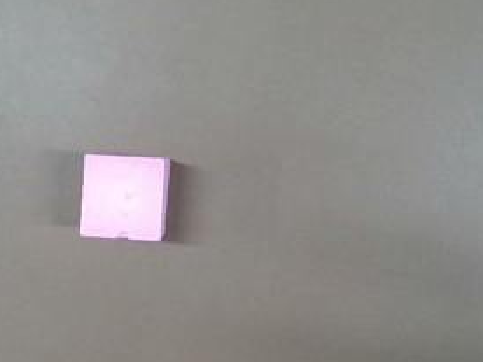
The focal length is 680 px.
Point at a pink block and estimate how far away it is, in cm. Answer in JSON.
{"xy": [123, 187], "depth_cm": 50.6}
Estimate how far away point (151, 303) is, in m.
0.578
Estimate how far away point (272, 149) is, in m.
0.556
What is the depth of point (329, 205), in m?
0.562
